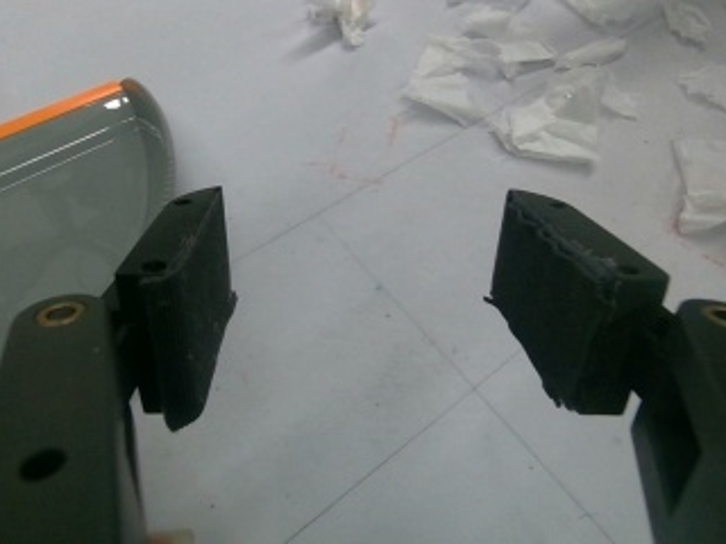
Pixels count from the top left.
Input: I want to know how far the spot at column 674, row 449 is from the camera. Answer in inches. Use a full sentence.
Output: The spot at column 674, row 449 sits 2.7 inches from the camera.
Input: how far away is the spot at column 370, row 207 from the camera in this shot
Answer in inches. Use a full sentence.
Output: Measured from the camera, the spot at column 370, row 207 is 8.3 inches away.
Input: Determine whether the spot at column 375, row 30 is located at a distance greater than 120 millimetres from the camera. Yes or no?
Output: yes
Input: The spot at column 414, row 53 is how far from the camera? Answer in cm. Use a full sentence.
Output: The spot at column 414, row 53 lies at roughly 26.5 centimetres from the camera.
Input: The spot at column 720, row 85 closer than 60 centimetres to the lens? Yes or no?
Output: yes
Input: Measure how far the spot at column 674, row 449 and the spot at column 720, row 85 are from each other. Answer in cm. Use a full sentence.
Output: Measured point to point, the spot at column 674, row 449 and the spot at column 720, row 85 are 26.5 centimetres apart.
